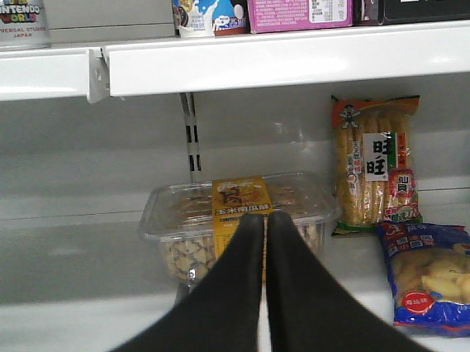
Input: Along the gripper's forward direction, how far do the fingertips have left to the blue chip bag at <442, 277> in millimeters? Leave out the unit.
Output: 254
Input: According to the camera on the gripper, do we move up or down to point at the blue chip bag at <442, 277>?
Output: down
Input: Does the blue chip bag at <442, 277> sit on the left-hand side of the gripper in this picture?
Output: no
